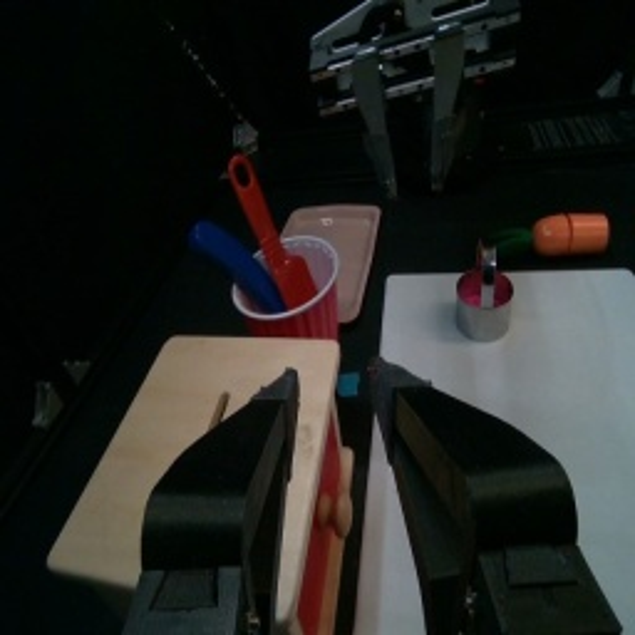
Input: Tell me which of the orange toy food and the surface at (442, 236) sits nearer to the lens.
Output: The orange toy food
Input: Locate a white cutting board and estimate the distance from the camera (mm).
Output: (534, 398), 345 millimetres
